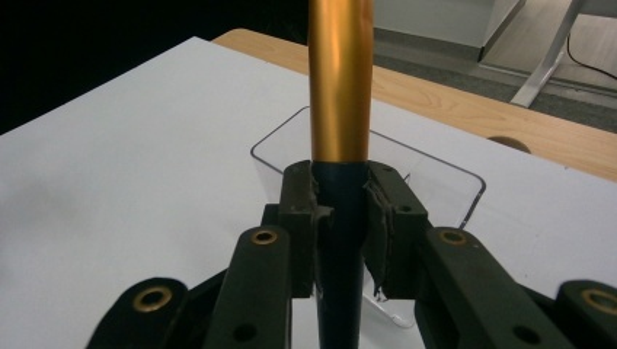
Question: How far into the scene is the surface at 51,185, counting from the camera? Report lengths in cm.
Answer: 35.9 centimetres from the camera.

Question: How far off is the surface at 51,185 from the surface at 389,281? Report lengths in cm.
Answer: I'd say 42.0 centimetres.

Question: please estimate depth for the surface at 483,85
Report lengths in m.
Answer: It's 1.428 metres away.

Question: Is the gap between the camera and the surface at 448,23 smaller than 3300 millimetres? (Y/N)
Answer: Y

